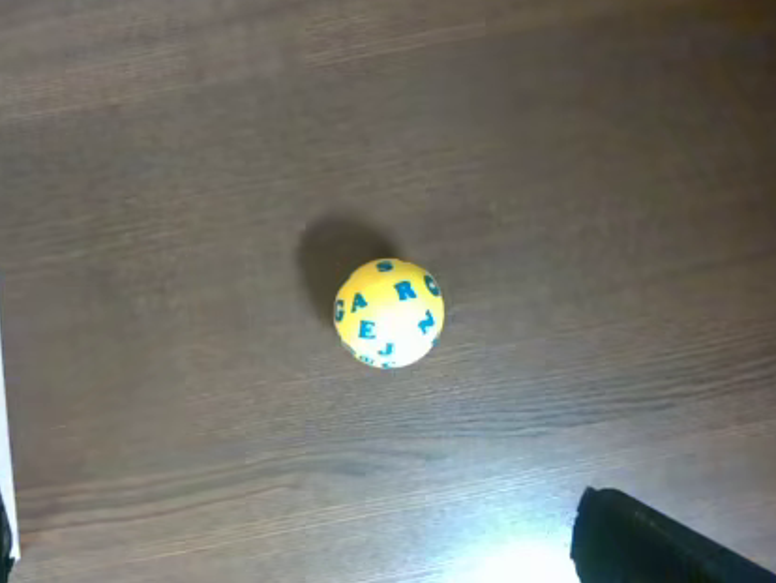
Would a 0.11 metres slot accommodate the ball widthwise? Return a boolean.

True

